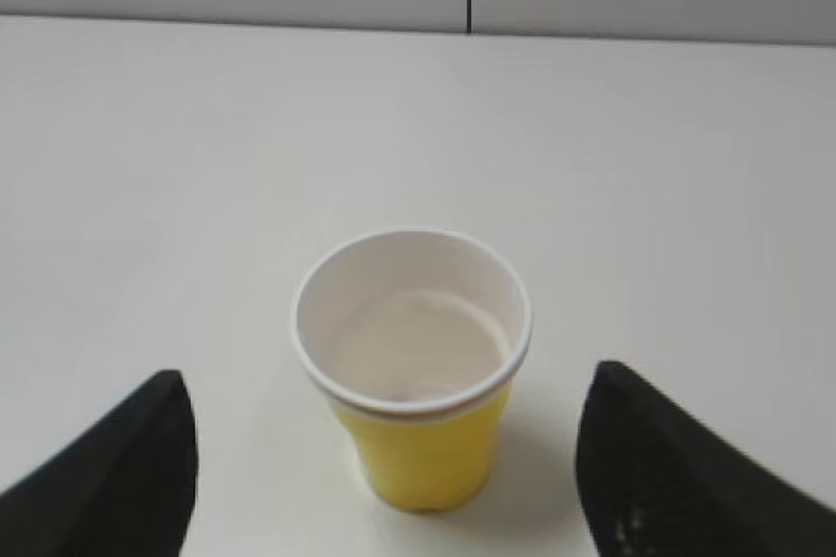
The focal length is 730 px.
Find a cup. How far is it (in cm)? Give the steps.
Position in the image: (413, 319)
Endpoints: (363, 237), (493, 465)
Apparent span = √((493 − 363)² + (465 − 237)²) = 262 px
True span ≈ 8.8 cm
Distance = focal length × true span ÷ apparent span = 730 × 8.8 ÷ 262 = 24.5 cm
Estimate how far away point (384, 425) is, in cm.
19.4
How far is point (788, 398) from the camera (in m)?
0.27
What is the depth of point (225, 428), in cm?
28.2
